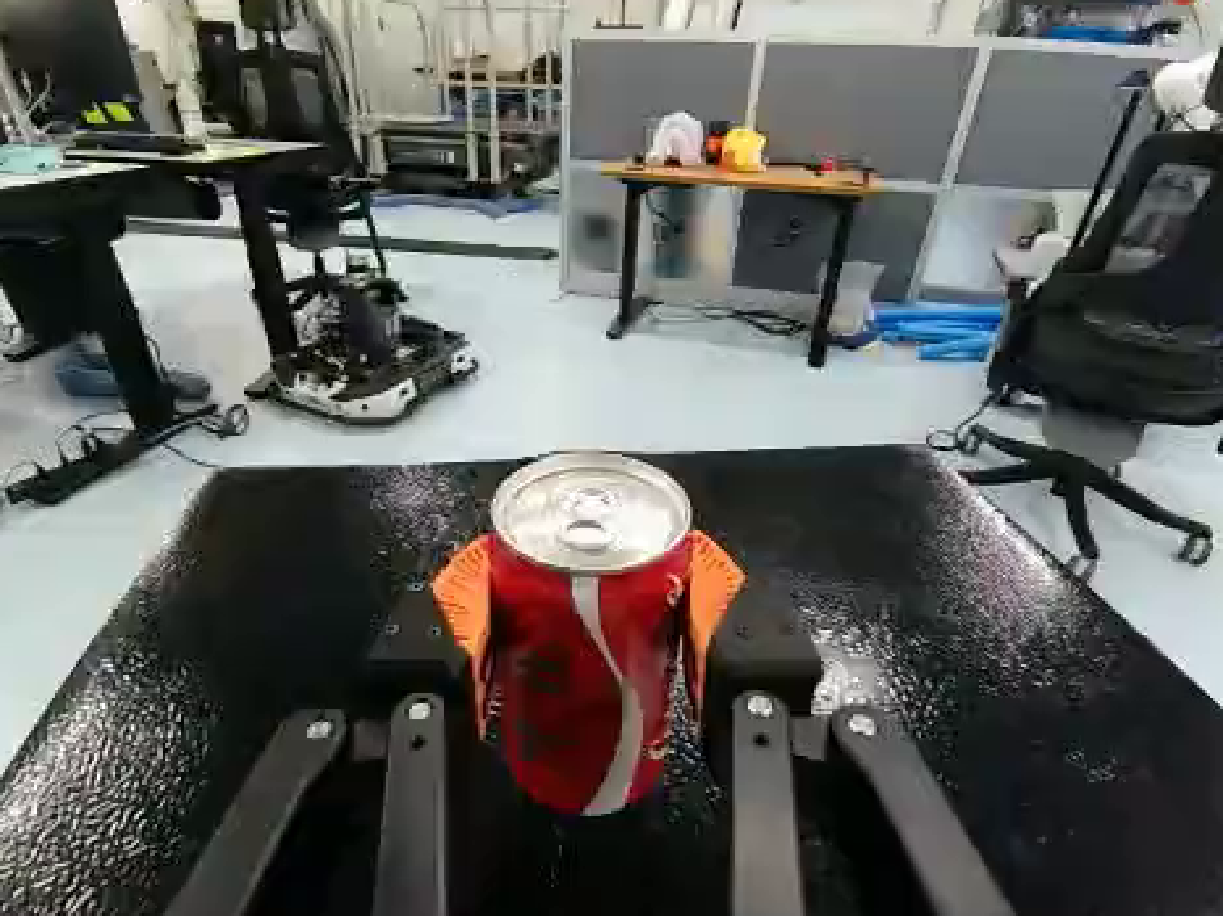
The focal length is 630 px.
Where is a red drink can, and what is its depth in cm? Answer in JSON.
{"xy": [591, 549], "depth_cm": 15.7}
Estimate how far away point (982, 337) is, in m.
2.696
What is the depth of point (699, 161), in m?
2.496
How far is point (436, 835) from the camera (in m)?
0.101
